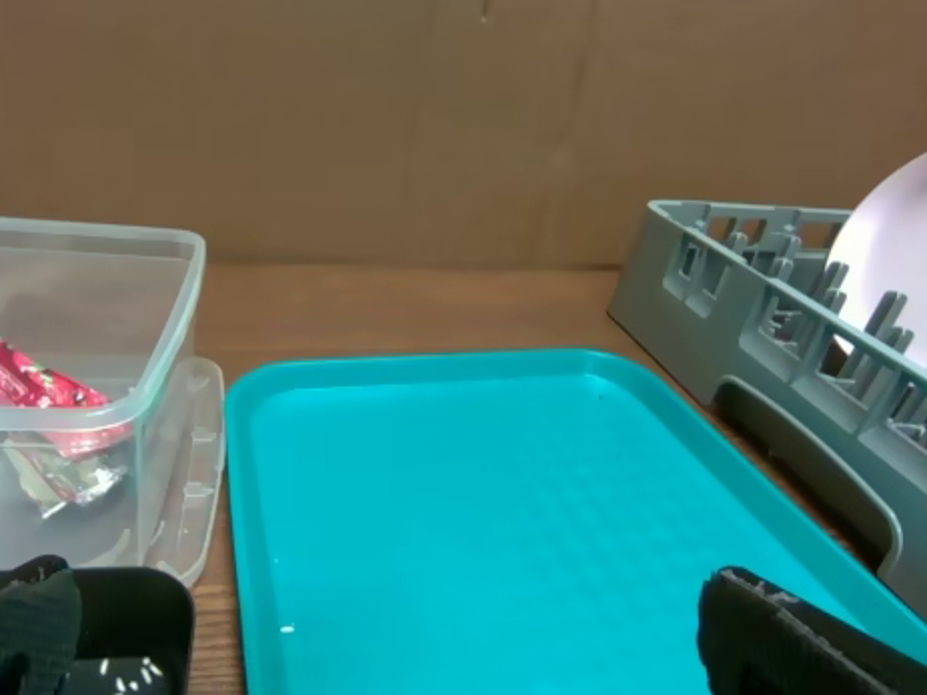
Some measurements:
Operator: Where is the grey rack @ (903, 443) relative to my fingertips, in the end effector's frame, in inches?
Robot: 10.6 inches to the right; 4.6 inches down; 8.5 inches forward
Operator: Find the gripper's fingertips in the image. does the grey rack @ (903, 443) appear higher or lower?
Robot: higher
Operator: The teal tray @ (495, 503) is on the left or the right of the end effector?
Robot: right
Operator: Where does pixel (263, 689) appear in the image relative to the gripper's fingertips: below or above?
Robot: below
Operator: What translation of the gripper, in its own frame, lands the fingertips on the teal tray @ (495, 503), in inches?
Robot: 2.2 inches to the right; 6.0 inches down; 8.4 inches forward
